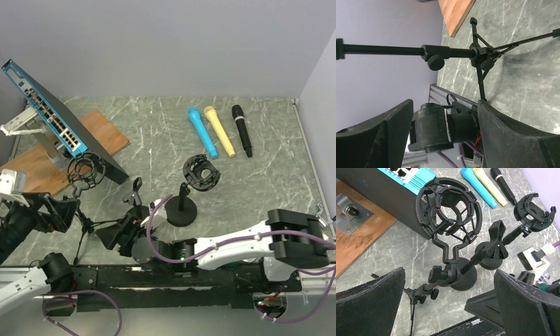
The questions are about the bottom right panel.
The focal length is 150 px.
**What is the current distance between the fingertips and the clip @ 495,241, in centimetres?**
Approximately 17 centimetres

